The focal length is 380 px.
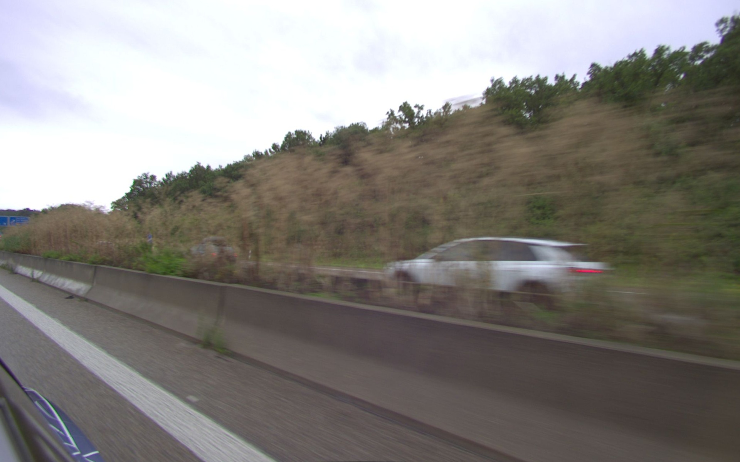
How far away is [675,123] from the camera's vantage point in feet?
8.09

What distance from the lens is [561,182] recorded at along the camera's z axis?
2915 mm

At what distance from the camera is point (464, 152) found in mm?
3492

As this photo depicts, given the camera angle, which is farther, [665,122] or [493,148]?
[493,148]

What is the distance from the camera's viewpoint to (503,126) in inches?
125

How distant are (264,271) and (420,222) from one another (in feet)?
12.4

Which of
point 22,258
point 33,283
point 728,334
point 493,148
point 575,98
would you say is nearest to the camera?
point 728,334

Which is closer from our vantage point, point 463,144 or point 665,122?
point 665,122

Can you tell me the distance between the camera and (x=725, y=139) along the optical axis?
7.61 ft

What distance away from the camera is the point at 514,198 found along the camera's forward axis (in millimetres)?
3335

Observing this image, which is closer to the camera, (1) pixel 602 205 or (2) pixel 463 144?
(1) pixel 602 205

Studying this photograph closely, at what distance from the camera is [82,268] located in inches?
387

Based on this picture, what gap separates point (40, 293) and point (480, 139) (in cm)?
1239

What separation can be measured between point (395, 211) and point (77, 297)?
891 cm

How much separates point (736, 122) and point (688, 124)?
229mm

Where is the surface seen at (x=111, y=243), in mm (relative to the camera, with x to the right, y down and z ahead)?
(-7592, 408, 11539)

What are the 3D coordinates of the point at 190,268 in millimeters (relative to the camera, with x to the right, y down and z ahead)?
(-3076, 674, 6819)

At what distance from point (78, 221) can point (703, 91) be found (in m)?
14.3

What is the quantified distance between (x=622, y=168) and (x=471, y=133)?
114cm

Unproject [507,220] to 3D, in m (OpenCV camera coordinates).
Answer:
(1.26, -0.08, 3.41)

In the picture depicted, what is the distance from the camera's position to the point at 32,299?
9.44 meters

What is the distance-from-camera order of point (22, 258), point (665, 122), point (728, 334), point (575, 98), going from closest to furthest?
1. point (728, 334)
2. point (665, 122)
3. point (575, 98)
4. point (22, 258)

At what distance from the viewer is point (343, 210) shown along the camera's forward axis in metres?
4.91
